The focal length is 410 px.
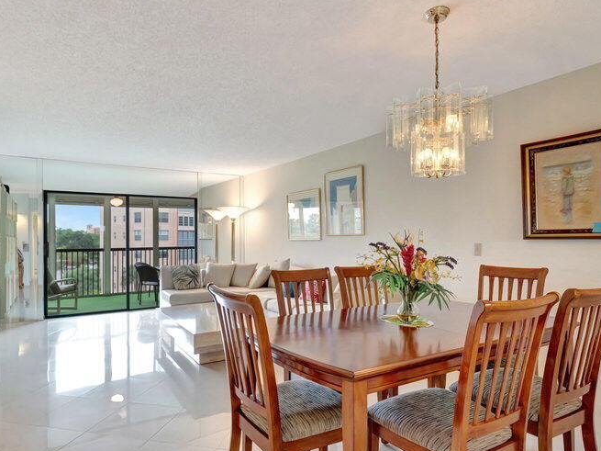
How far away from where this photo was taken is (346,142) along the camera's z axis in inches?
198

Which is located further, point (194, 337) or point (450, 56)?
point (194, 337)

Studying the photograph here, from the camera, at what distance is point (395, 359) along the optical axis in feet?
4.95

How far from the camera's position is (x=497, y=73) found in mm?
3036

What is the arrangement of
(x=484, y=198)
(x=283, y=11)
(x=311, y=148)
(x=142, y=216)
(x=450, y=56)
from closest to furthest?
(x=283, y=11) < (x=450, y=56) < (x=484, y=198) < (x=311, y=148) < (x=142, y=216)

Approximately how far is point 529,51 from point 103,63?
2.77 m

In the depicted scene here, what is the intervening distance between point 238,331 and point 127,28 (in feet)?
5.96

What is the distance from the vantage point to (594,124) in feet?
9.46

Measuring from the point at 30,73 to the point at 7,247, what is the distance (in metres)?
3.75

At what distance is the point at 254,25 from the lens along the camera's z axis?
2.29 metres

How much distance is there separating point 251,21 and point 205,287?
4474 mm

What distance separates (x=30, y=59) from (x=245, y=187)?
4655 mm

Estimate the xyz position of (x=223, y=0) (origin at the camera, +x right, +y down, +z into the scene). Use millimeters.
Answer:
(-384, -1106, 2053)

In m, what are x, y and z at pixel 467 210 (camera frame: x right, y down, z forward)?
(1.46, -0.12, 3.64)

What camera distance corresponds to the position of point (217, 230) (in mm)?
7289

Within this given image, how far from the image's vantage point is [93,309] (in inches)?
249

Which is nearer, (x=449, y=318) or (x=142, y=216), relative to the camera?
(x=449, y=318)

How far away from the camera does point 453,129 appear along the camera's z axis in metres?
2.31

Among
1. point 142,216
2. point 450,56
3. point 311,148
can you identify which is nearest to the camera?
point 450,56

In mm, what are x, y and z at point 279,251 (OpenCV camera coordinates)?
(-336, 407, 6318)

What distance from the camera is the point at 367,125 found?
4.33 meters

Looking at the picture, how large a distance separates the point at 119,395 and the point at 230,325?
1855 millimetres

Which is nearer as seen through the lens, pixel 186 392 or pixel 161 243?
pixel 186 392
